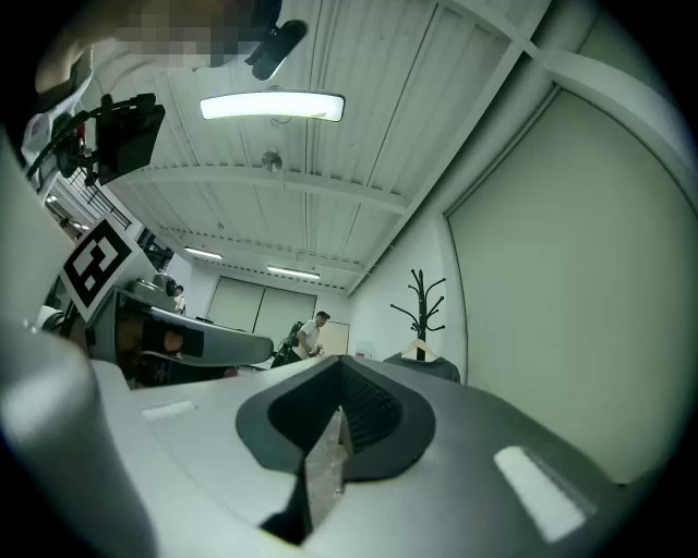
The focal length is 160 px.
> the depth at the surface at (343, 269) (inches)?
roughly 141.1 in
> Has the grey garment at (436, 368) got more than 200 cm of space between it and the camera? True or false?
false
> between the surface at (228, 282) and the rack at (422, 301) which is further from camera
the surface at (228, 282)
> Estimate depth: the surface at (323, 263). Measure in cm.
roughly 352.9 cm
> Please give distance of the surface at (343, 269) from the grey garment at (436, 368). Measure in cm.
roughly 296.3 cm
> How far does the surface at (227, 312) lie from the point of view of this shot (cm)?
roughly 450.2 cm
